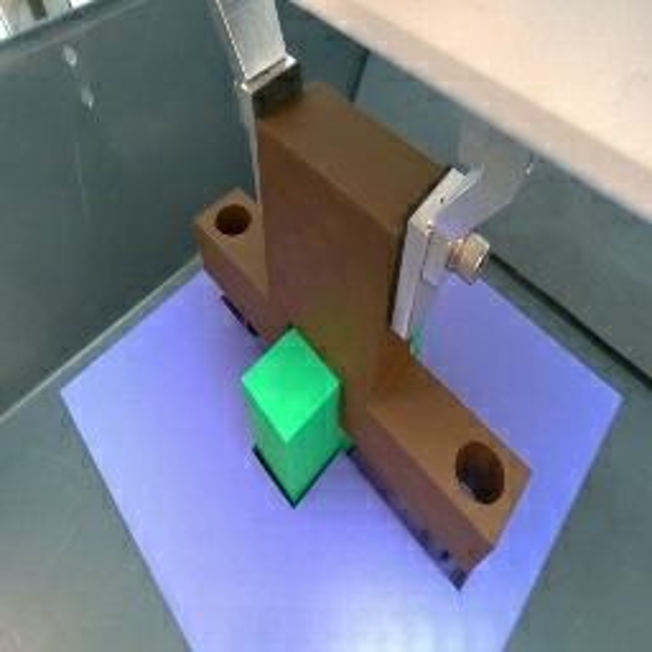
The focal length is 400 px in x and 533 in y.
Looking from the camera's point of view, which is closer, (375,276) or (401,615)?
(375,276)

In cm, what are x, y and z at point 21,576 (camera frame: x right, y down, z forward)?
(-17.3, 11.0, 22.9)

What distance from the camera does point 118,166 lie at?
0.922 ft

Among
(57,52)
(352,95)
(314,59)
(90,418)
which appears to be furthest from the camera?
(352,95)

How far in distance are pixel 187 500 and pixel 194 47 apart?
0.239 meters

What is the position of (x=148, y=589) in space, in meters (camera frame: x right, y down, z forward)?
(-0.098, 0.114, 0.227)

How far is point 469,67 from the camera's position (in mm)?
70

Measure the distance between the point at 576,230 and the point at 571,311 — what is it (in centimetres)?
4.8

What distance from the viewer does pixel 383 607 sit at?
177mm

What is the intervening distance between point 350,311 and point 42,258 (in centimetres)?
23.4

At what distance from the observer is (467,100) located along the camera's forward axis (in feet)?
0.238

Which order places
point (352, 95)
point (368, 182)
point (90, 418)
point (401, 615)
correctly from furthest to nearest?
point (352, 95)
point (90, 418)
point (401, 615)
point (368, 182)

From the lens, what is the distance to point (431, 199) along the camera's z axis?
111 mm

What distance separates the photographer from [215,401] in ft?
0.730

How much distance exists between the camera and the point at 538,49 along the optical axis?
6.3cm

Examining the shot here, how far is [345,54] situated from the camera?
386 millimetres

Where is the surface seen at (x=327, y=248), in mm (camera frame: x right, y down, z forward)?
(3, -19, 132)

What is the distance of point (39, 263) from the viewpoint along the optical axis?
26.3 centimetres

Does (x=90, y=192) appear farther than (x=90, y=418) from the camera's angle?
Yes

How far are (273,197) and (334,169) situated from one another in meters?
0.031

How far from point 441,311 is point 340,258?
5.56 inches

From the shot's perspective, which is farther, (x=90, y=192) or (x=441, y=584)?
(x=90, y=192)

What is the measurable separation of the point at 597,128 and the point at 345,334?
0.321 feet
